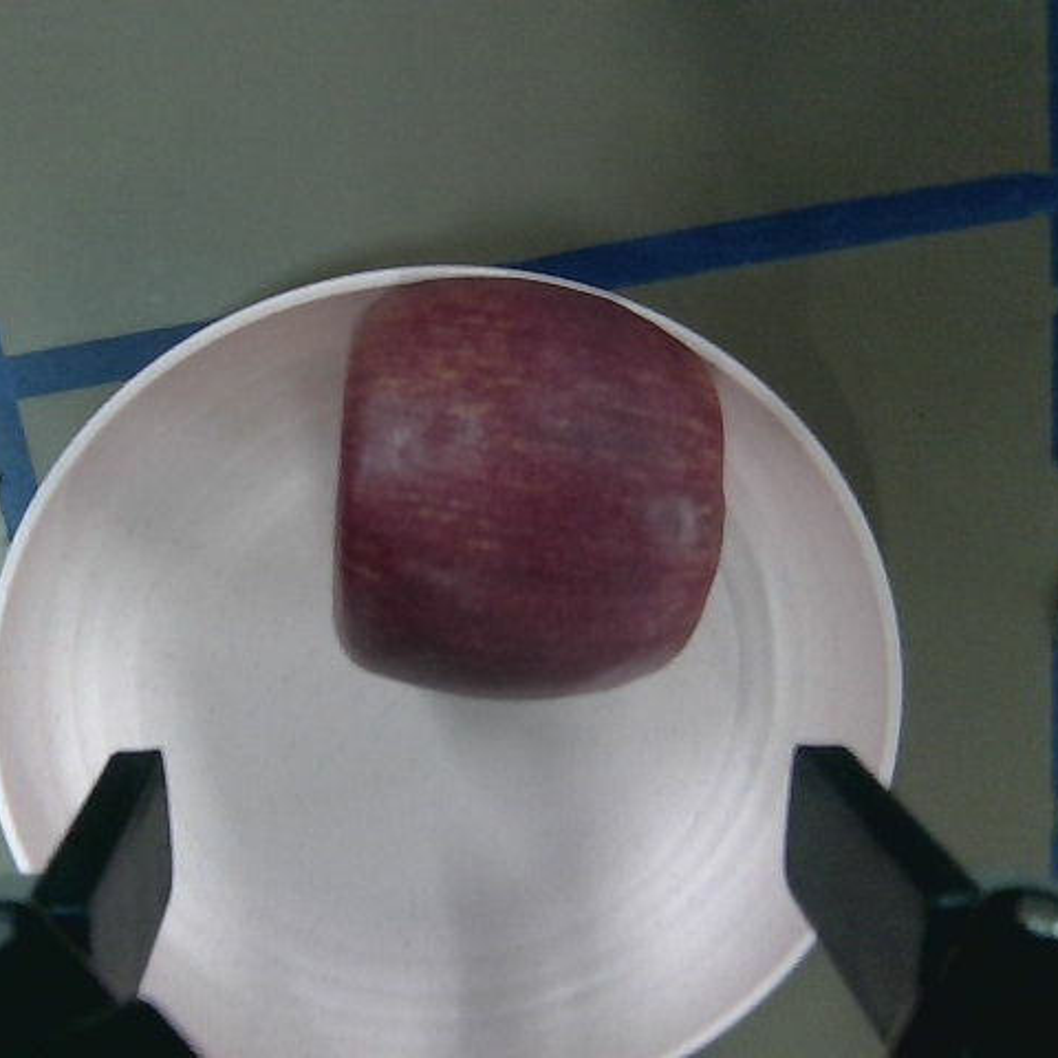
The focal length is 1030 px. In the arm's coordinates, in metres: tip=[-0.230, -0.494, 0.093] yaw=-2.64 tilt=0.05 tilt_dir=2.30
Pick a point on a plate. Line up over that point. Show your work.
Plate: at (340, 882)
Spot straight below the gripper: (468, 711)
Gap right in the picture ~ -0.029 m
Gap up in the picture ~ -0.074 m
Picture right, in the arm's axes = (cos(yaw), sin(yaw)) = (cos(-2.64), sin(-2.64)) = (-0.877, -0.481)
Picture up, in the arm's axes = (-sin(yaw), cos(yaw)) = (0.481, -0.877)
Move = gap right * picture right + gap up * picture up = -0.029 * (-0.877, -0.481) + (-0.074) * (0.481, -0.877) = (-0.010, 0.079) m
New position = tip + move = (-0.230, -0.494) + (-0.010, 0.079) = (-0.240, -0.415) m
Length of the move = sqrt((-0.010)**2 + 0.079**2) = 0.080 m
Lined up to begin with (within 0.02 m)? 0.080 >= 0.02, so no
